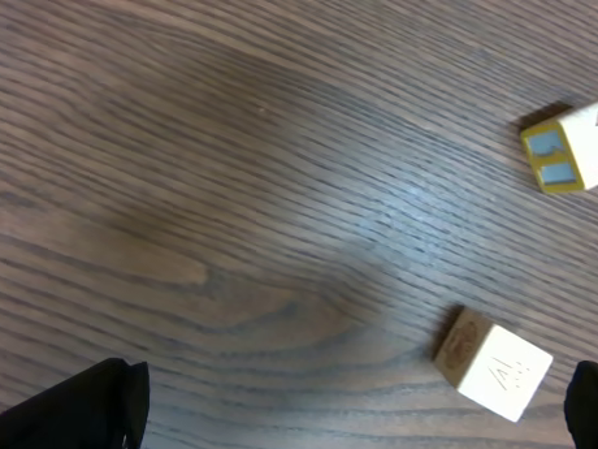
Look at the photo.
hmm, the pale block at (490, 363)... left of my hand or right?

Right

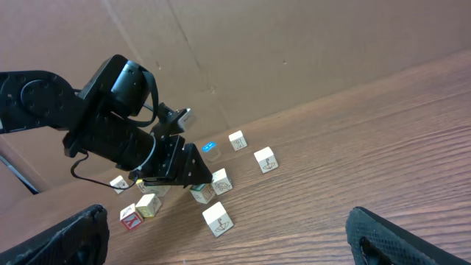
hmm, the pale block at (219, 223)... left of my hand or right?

Left

